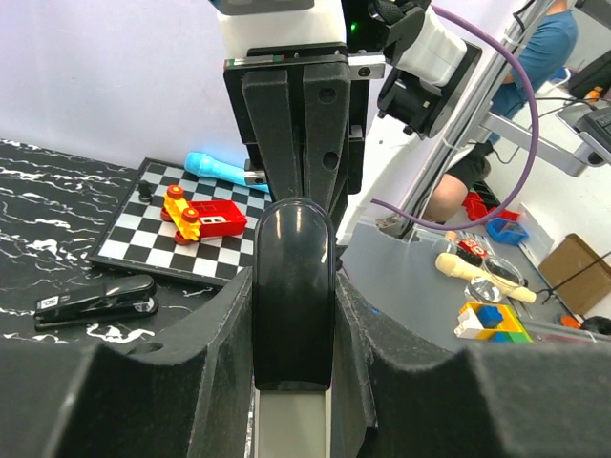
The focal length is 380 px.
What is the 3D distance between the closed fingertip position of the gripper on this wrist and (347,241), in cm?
43.1

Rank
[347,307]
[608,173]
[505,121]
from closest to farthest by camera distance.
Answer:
[347,307] < [505,121] < [608,173]

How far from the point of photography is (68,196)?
0.676 m

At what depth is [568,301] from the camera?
221.8cm

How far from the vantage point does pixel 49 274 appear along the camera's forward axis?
0.546 m

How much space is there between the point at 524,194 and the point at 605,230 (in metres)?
0.722

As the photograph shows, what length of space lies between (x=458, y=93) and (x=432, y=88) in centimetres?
3.7

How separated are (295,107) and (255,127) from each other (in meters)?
0.022

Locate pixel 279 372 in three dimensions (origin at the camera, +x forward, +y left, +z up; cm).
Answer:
(12.4, 0.6, -4.7)

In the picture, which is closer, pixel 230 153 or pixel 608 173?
pixel 230 153

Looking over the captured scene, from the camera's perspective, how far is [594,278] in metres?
2.105

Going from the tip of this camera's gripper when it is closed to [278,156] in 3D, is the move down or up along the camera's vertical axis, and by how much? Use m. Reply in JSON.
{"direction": "up", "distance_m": 0.057}

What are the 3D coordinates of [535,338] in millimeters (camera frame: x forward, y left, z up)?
(749, -479, -215)

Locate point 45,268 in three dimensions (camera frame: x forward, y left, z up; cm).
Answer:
(55.1, 37.7, -5.4)

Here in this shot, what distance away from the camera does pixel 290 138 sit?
18.8 centimetres

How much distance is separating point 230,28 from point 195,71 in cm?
59.0

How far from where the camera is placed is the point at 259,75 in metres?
0.175

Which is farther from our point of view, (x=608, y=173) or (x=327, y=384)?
(x=608, y=173)

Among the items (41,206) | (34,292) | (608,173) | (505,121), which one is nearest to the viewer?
(34,292)

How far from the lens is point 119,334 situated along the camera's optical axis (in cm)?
50.9

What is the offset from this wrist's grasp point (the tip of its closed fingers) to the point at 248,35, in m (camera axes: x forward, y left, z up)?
(0.028, 0.022, 0.112)

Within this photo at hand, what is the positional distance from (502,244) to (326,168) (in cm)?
287.0

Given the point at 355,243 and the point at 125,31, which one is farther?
the point at 355,243

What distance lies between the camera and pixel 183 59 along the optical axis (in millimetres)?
691

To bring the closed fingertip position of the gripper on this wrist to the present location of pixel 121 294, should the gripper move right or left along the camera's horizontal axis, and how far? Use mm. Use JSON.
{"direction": "left", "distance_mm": 234}

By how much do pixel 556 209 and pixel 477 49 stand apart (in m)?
2.595

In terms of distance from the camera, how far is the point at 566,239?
2.338 metres
